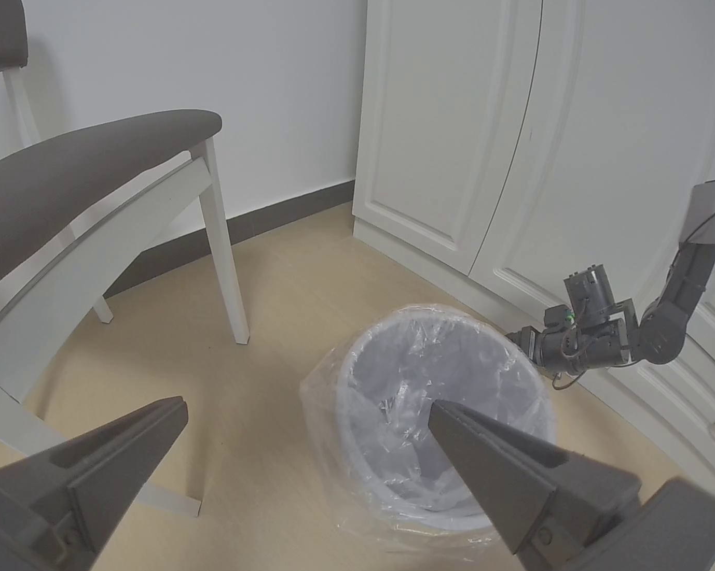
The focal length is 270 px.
**What is the depth value of the spot at pixel (516,262)? Answer in millimetres. Leave out the unit.**
561

**What is the depth value of the spot at pixel (330,262)? Answer in millimetres. Leave out the unit.**
781

**What is the depth value of the spot at pixel (415,399)? Answer in millimetres. Leave out the unit.**
371

**What is the depth value of the spot at pixel (326,415)? Answer in millimetres. Leave out the unit.**
232

**What is the depth value of the spot at pixel (461,341)? Answer in millimetres. Leave out the unit.**
330

**What is the depth value of the spot at pixel (391,487)? Answer in millimetres. Leave out the unit.**
183

**What distance is the spot at pixel (331,202) from the camera at? Answer in millimetres. Leave out the unit.**
1033

